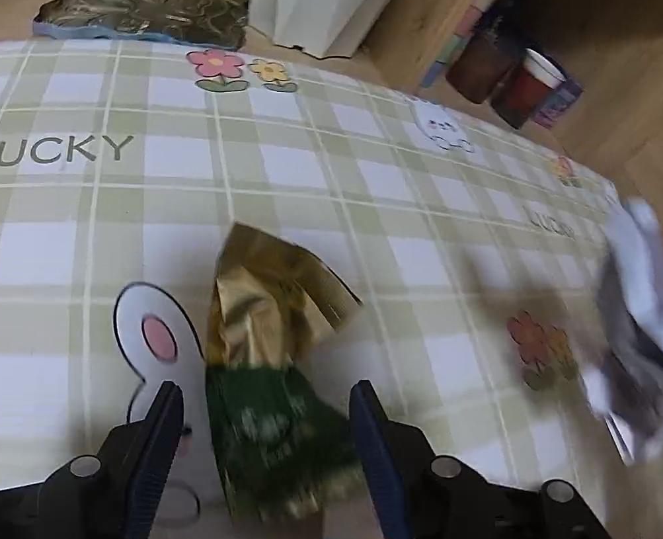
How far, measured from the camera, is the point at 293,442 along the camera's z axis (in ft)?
0.395

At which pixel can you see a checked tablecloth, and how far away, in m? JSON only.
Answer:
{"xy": [36, 215], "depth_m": 0.143}

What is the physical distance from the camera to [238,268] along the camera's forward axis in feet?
0.448

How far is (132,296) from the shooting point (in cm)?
14.7

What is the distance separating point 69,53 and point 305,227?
8.10 inches

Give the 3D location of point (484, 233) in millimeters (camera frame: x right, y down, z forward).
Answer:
(114, -26, 285)

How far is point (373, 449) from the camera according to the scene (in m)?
0.094

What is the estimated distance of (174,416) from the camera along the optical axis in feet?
0.323

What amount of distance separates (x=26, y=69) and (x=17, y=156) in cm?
9.0

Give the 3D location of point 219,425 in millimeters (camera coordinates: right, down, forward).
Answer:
(-37, 54, 128)

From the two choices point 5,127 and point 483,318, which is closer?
point 5,127

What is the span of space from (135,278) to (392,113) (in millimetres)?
255

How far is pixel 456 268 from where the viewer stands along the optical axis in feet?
0.811

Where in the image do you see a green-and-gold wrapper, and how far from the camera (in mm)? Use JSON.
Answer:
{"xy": [273, 374], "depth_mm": 131}

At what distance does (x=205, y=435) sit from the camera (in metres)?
0.133

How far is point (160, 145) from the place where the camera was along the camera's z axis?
19.6 cm

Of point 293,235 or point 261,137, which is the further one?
point 261,137

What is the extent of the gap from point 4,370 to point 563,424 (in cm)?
30.3

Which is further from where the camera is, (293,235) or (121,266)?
(293,235)
